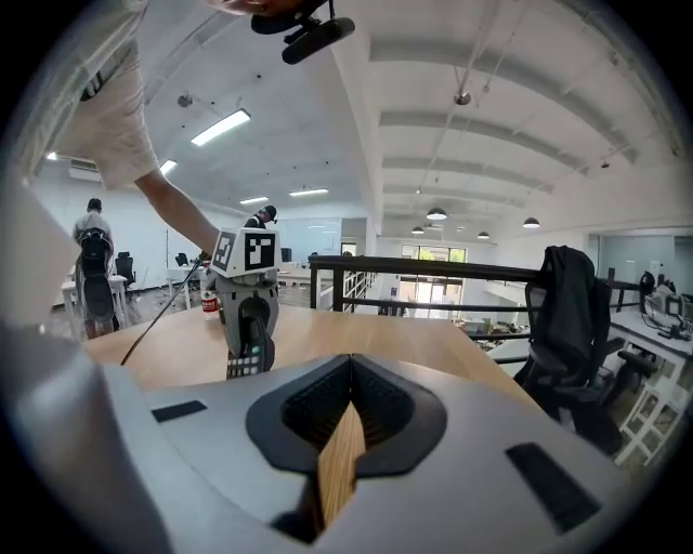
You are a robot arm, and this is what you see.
Depth estimate for the railing at (433, 267), please. A rough figure will do.
Answer:
0.8 m.
Estimate depth: the spot at pixel (277, 195). A rough figure will do.
Answer:
6.2 m.
what depth is the spot at pixel (403, 232) at
A rough figure will do.
Answer:
7.1 m.
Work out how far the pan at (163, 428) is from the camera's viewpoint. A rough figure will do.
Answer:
This image doesn't seem to have a pan in it.
